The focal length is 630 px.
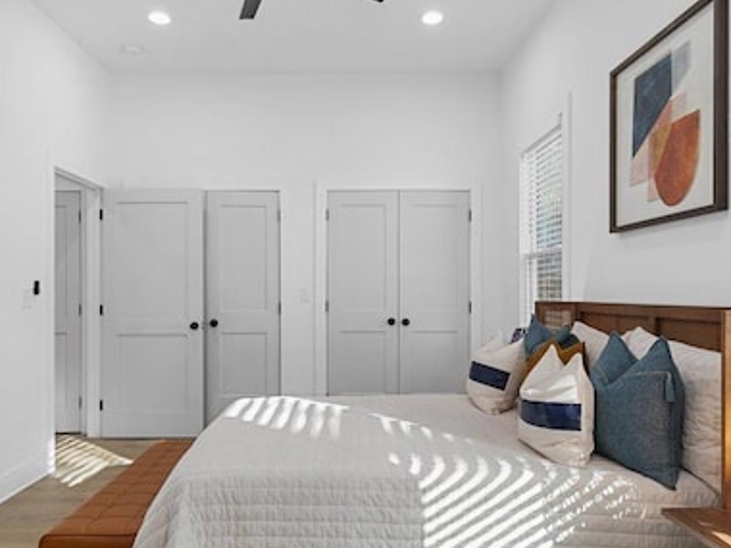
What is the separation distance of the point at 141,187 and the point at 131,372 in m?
1.44

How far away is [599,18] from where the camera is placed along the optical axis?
319 cm

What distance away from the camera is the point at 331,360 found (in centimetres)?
493

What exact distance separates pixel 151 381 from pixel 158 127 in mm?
1970

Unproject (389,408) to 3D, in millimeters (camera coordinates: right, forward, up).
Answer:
(110, 2917, -627)

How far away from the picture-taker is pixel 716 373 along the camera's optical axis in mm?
1855

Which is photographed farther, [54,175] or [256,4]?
[54,175]

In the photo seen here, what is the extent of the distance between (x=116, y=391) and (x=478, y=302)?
2.87 meters

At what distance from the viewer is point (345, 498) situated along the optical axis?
1803 mm

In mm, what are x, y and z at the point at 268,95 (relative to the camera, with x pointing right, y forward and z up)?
(-760, 4988, 1386)

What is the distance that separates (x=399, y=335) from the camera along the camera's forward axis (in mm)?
4945

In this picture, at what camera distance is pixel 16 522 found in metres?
3.01

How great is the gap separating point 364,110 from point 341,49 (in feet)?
1.98

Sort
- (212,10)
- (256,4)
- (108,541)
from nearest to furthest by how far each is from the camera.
(108,541) < (256,4) < (212,10)

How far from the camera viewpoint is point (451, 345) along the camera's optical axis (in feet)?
16.3

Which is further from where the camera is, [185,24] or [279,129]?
[279,129]

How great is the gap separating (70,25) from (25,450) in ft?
8.76

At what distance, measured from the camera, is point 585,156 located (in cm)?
332

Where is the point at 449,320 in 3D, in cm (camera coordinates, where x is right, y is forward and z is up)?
(65, 496, -37)

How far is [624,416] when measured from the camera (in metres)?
1.98

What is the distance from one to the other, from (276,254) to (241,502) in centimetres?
328

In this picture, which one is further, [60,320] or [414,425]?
[60,320]

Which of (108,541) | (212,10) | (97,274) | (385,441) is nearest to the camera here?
(108,541)
